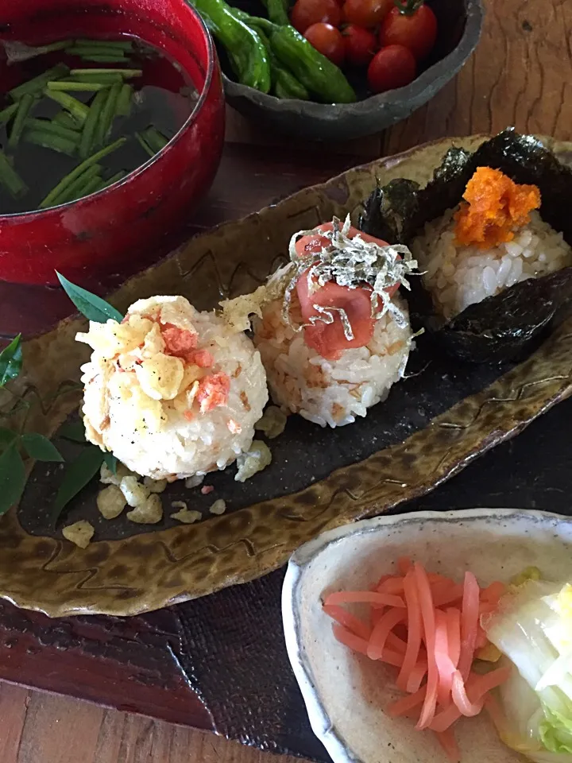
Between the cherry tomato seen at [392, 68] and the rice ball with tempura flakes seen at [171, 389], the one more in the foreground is the rice ball with tempura flakes.
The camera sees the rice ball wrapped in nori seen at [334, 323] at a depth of 31.8 cm.
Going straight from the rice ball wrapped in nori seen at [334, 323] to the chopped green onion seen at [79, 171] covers 10.6 cm.
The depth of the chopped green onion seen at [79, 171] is 34.1 cm.
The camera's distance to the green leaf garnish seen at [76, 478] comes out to 31.8 cm.
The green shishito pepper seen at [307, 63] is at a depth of 37.8 cm.
